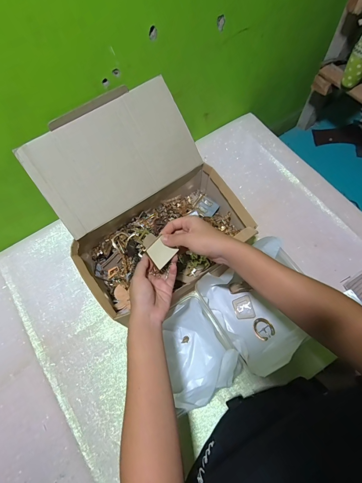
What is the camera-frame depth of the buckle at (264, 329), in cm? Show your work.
Edge pixels: (256, 318), (270, 338)
Actual span across the line of sight ≈ 4.9 cm
Span in the image = √((270 - 256)² + (338 - 318)²) = 24 px
Focal length ≈ 270 px
Distance = focal length × actual span / span in the image = 270 × 4.9 / 24 = 55.1 cm
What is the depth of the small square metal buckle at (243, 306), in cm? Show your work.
Edge pixels: (240, 296), (248, 319)
Actual span across the line of sight ≈ 4.9 cm
Span in the image = √((248 - 240)² + (319 - 296)²) = 24 px
Distance = focal length × actual span / span in the image = 270 × 4.9 / 24 = 55.1 cm
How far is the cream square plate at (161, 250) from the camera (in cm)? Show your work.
Edge pixels: (144, 238), (170, 261)
Actual span across the line of sight ≈ 5.5 cm
Span in the image = √((170 - 144)² + (261 - 238)²) = 35 px
Distance = focal length × actual span / span in the image = 270 × 5.5 / 35 = 42.4 cm
